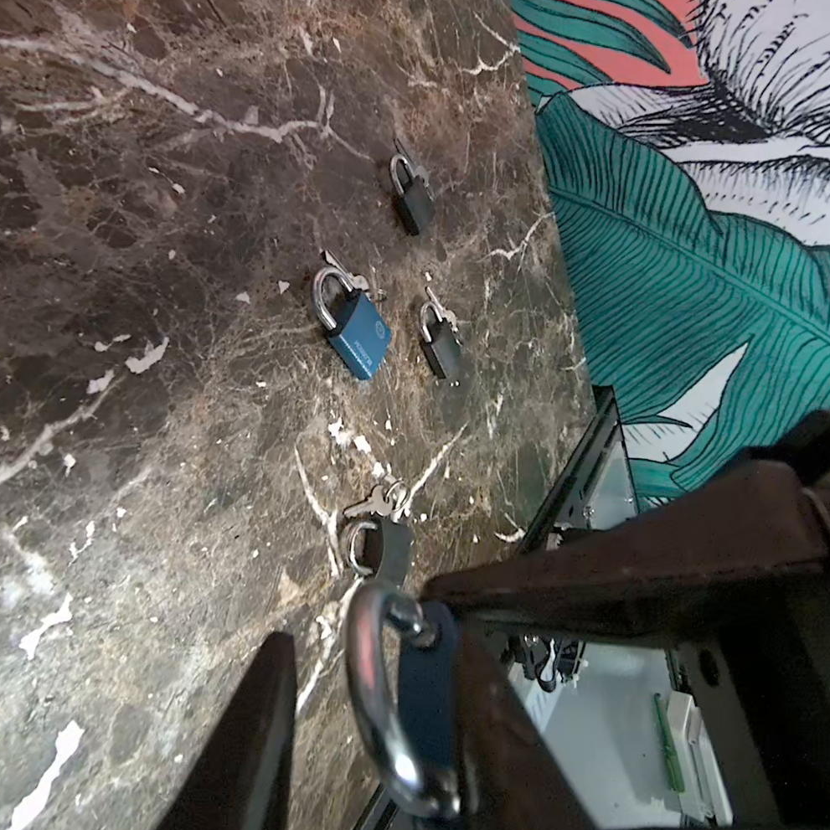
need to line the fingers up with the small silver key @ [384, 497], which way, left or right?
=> Pretty sure it's right.
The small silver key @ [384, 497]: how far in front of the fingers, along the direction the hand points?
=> Close to 0.200 meters.
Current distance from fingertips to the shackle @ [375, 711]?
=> About 0.011 meters.
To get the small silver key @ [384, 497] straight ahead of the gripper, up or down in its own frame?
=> It's down in the gripper's frame.
